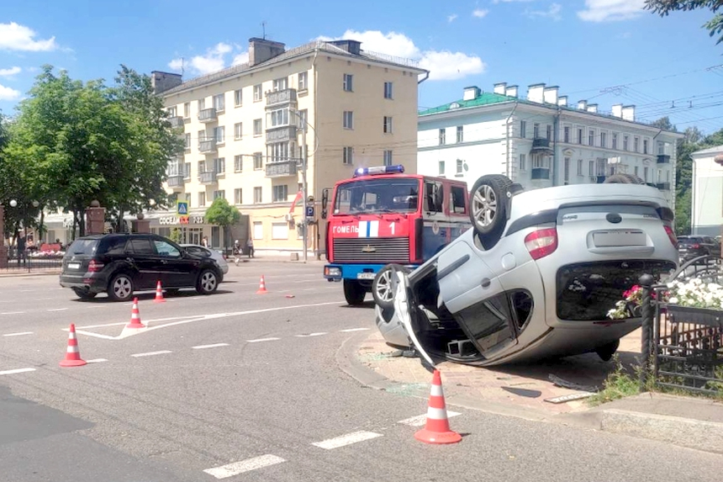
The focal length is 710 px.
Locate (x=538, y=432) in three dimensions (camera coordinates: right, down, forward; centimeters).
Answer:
(151, 164, 609)

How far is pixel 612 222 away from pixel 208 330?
783 cm

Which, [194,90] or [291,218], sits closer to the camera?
[291,218]

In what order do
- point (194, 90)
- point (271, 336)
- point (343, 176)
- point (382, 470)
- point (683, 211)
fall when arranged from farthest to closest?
point (683, 211), point (194, 90), point (343, 176), point (271, 336), point (382, 470)

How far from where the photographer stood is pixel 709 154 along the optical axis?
151ft

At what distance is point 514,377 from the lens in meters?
8.27

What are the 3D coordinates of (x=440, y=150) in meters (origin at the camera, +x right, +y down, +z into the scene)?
(6.54, -7.47, 58.69)

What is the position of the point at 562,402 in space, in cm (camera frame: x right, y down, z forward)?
(201, 161, 711)

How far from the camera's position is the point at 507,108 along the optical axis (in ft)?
171

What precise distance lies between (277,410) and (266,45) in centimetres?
5495

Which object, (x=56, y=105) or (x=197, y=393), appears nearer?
(x=197, y=393)

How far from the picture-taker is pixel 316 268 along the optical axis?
119 feet

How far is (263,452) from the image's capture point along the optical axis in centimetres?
551

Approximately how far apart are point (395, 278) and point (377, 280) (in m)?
0.70

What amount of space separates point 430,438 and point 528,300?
7.55ft

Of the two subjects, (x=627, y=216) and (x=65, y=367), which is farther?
(x=65, y=367)

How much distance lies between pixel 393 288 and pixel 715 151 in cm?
4185

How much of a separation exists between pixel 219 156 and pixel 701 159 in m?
37.7

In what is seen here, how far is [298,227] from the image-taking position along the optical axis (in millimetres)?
53125

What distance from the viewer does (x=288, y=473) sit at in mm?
5059

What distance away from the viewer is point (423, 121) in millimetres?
60031

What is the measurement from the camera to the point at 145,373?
863 cm

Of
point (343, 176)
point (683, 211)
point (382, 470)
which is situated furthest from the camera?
point (683, 211)
